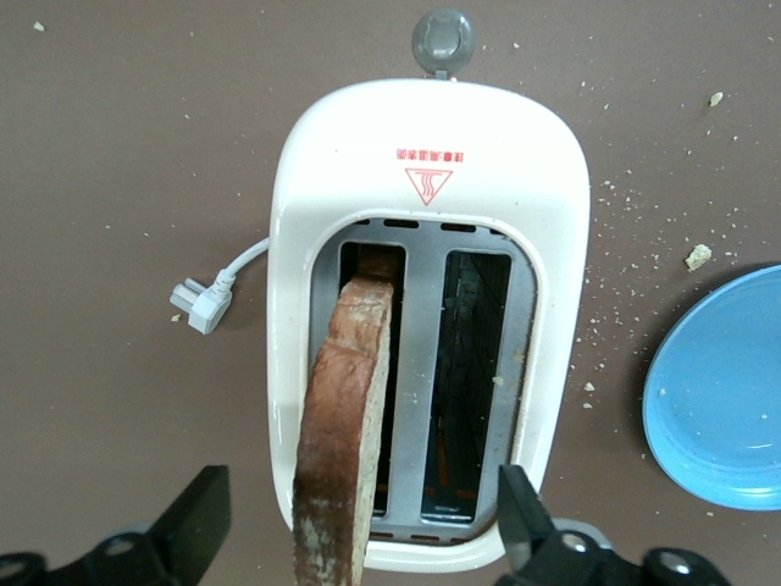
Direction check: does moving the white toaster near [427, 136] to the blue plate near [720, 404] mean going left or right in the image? Right
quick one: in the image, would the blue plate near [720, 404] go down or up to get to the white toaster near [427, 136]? Up
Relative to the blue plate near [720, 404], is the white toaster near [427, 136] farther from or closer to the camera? Closer
